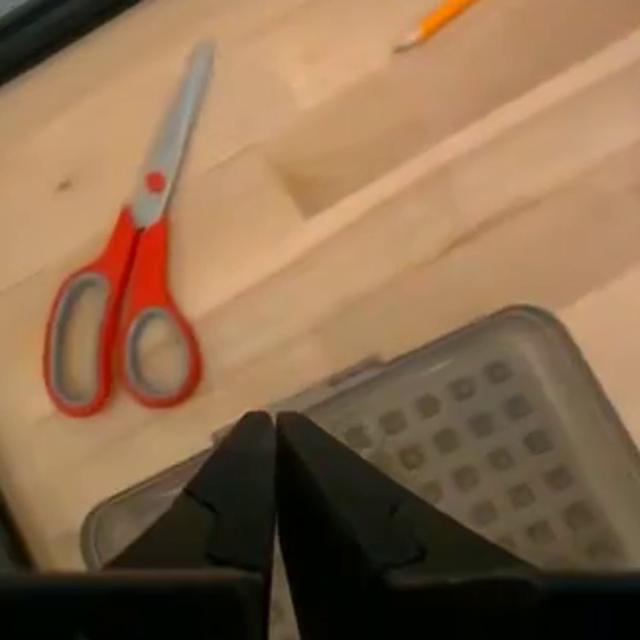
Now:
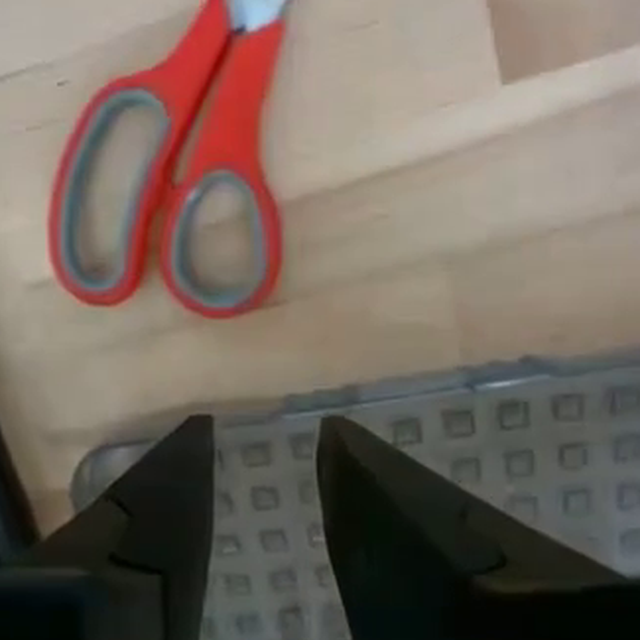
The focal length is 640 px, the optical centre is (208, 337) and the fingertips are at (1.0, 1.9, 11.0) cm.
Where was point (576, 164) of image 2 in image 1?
[365, 252]
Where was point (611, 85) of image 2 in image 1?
[367, 205]
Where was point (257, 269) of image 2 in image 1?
[186, 365]
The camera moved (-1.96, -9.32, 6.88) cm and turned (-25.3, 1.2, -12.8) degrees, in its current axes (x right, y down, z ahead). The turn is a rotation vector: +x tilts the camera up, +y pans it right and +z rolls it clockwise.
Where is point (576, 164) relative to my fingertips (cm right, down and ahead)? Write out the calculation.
Same point in image 1: (365, 252)
Lens distortion: small
Corrected for the turn = (365, 252) rotated by (25.3, -1.2, 12.8) degrees = (427, -27)
Disparity in y = -27 - 164 = -191 px
Pixels from centre = -27 - 337 = -364 px
Depth = (focal length · move down - pixels from centre · move ahead) / disparity = (640 · (-9.32) - (-364) · 6.88) / (-191) = (-5964.8 - (-2504.32)) / (-191) = -3460.48 / (-191) = 18.1 cm
Right of the camera = (x - centre x) · depth / focal length = (576 - 208) · 18.1 / 640 = 10.4 cm
Down from the camera = (y - centre y) · depth / focal length = (164 - 337) · 18.1 / 640 = -4.9 cm
From the fingertips = (right, down, depth) - fingertips = (10.4, -4.9, 18.1) - (1.0, 1.9, 11.0) = (9.4, -6.8, 7.1) cm
Would the fingertips close on that exact spot? no
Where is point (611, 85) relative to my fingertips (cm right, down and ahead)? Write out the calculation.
Same point in image 1: (367, 205)
Lens distortion: small
Corrected for the turn = (367, 205) rotated by (25.3, -1.2, 12.8) degrees = (450, -89)
Disparity in y = -89 - 85 = -174 px
Pixels from centre = -89 - 337 = -426 px
Depth = (focal length · move down - pixels from centre · move ahead) / disparity = (640 · (-9.32) - (-426) · 6.88) / (-174) = (-5964.8 - (-2930.88)) / (-174) = -3033.92 / (-174) = 17.4 cm
Right of the camera ≈ 11.1 cm
Down from the camera ≈ -7.0 cm
From the fingertips = (right, down, depth) - fingertips = (11.1, -7.0, 17.4) - (1.0, 1.9, 11.0) = (10.1, -8.9, 6.4) cm
Would the fingertips close on that exact spot? no
